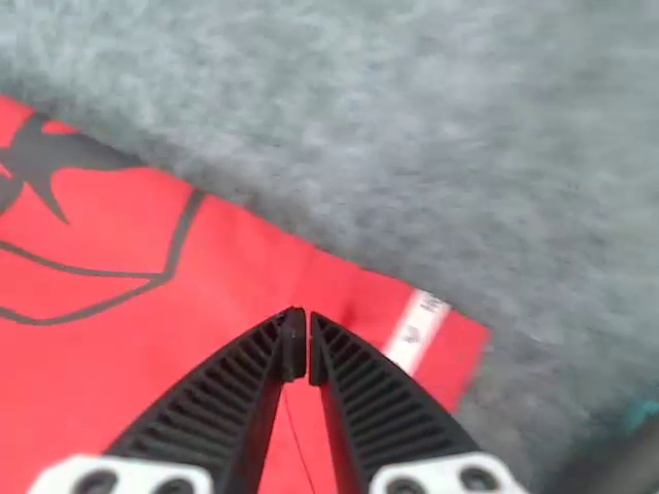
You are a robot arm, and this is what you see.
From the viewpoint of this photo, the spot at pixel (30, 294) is 0.15 metres away.
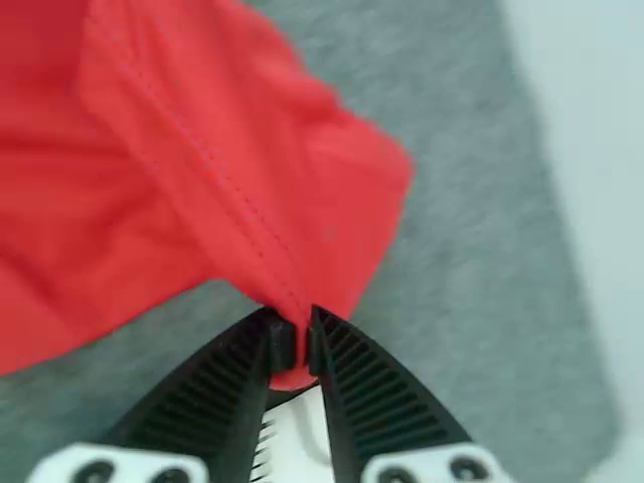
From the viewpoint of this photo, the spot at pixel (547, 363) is 0.45 metres away.
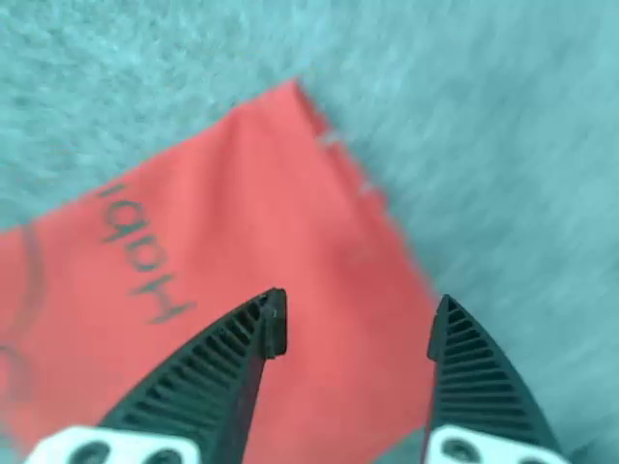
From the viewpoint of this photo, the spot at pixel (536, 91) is 0.21 metres away.
